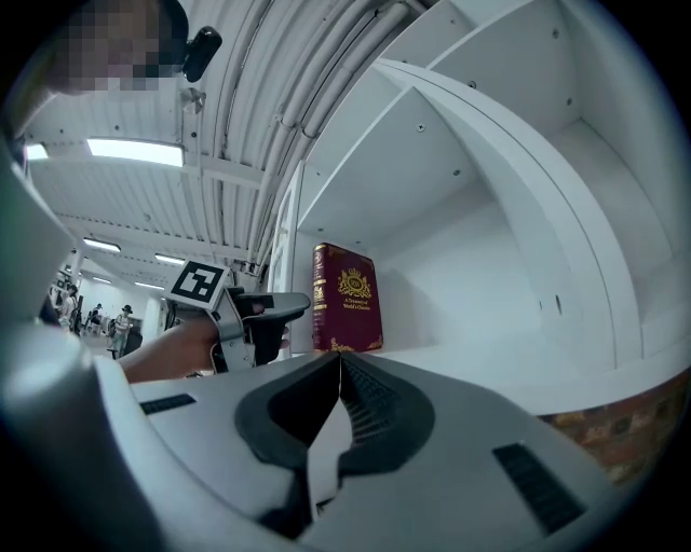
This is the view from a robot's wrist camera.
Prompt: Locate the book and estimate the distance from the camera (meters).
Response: (347, 295), 0.323 metres

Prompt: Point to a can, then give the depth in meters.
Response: not in view

